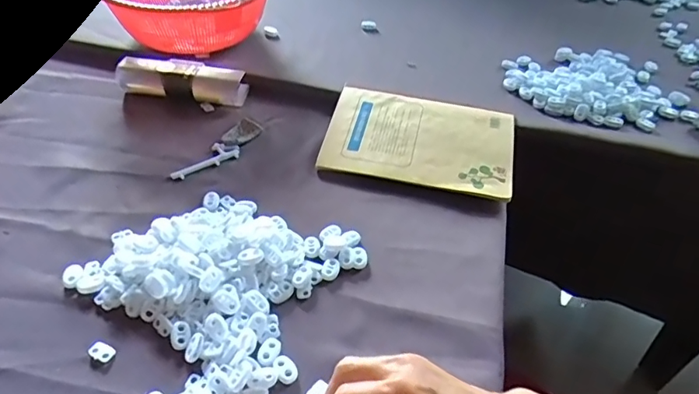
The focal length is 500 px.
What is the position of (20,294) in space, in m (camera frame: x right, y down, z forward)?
(-0.276, 0.082, 0.425)

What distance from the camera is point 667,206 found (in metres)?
0.628

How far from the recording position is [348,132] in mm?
579

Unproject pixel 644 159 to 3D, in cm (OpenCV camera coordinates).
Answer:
(34.7, -4.4, 58.8)

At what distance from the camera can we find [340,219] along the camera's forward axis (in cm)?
50.3

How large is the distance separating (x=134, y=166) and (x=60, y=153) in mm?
85

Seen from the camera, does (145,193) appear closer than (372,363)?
No

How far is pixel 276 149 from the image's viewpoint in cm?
57.3

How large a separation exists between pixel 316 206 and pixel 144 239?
16.5 centimetres

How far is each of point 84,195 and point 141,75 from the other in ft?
0.609

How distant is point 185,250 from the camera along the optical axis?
1.449 feet

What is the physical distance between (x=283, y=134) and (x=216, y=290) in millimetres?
231

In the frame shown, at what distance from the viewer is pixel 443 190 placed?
52.7 centimetres

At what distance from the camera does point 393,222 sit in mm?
507

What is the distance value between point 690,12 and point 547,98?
46.6 cm

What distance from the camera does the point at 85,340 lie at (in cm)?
40.0

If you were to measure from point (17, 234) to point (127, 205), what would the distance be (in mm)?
98

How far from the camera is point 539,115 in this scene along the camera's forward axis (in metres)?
0.614

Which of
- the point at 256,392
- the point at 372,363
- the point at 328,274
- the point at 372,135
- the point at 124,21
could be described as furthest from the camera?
the point at 124,21

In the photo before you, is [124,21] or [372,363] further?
[124,21]

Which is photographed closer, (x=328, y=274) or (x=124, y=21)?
(x=328, y=274)

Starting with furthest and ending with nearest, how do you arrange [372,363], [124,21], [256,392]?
[124,21] > [256,392] > [372,363]

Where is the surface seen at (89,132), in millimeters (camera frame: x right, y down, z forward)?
(-299, -74, 581)
